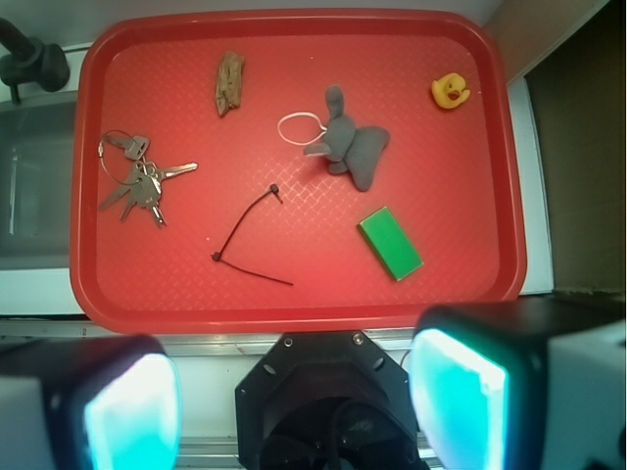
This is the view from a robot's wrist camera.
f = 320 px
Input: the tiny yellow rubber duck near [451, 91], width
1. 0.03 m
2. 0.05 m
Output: 1.
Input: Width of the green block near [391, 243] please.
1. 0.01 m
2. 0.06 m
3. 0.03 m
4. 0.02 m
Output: 3.
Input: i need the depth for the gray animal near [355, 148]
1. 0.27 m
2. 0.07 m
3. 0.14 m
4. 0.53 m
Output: 1.
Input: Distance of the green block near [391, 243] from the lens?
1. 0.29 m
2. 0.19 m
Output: 1.
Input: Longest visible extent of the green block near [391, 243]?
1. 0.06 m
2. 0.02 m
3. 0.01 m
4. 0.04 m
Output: 1.
